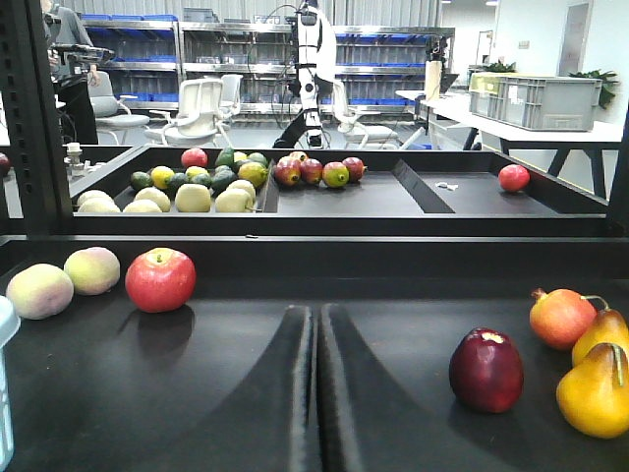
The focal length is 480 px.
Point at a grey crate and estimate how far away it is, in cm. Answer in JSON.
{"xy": [535, 97], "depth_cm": 213.4}
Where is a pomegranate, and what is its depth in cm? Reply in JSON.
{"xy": [561, 317], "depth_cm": 62.4}
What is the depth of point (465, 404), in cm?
54.2
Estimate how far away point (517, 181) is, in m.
1.360
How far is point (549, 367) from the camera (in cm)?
61.9
